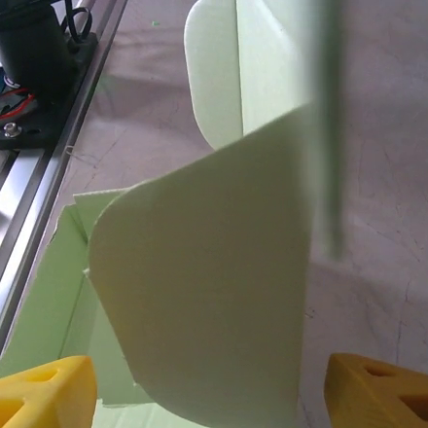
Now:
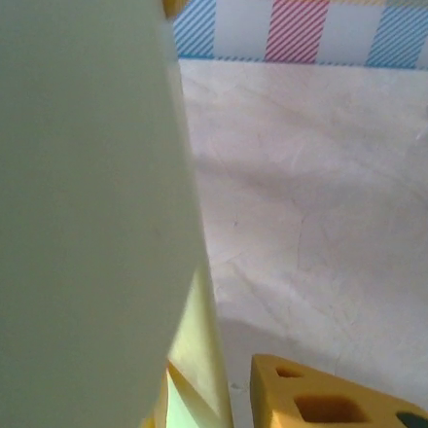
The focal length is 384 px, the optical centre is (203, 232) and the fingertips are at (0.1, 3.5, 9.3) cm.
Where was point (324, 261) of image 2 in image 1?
[388, 185]
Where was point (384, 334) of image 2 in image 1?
out of view
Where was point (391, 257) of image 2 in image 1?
out of view
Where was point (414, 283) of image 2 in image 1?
out of view
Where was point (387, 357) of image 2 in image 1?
out of view
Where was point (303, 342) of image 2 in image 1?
[369, 269]
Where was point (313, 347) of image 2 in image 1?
[381, 273]
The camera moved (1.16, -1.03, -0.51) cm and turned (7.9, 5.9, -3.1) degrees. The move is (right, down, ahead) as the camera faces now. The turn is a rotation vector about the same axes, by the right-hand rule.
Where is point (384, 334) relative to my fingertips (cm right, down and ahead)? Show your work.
Match in image 1: out of view, so can't triangulate
Depth by eye: about 24.0 cm
Right of the camera = (x - centre x) * depth / focal length = (384 - 203) * 24.0 / 384 = 11.3 cm
Down from the camera = (y - centre y) * depth / focal length = (334 - 232) * 24.0 / 384 = 6.4 cm
From the fingertips = (right, down, depth) - fingertips = (11.3, 6.4, 24.0) - (0.1, 3.5, 9.3) = (11.2, 2.9, 14.7) cm
Would the fingertips close on that exact spot? no
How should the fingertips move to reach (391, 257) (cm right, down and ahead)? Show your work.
Match in image 1: out of view, so can't triangulate
Depth by eye: about 29.1 cm
Right of the camera: about 14.4 cm
Down from the camera: about 1.9 cm
From the fingertips = (right, down, depth) - fingertips = (14.4, 1.9, 29.1) - (0.1, 3.5, 9.3) = (14.3, -1.6, 19.8) cm
Would the fingertips close on that exact spot? no
